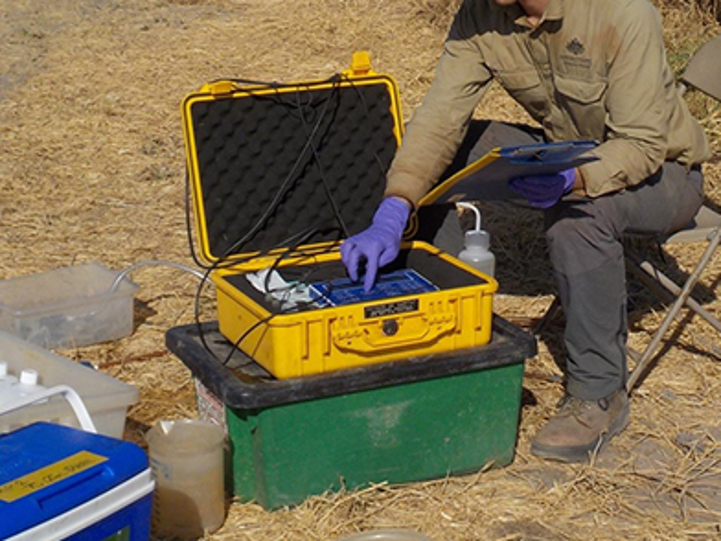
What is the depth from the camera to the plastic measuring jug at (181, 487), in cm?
328.5
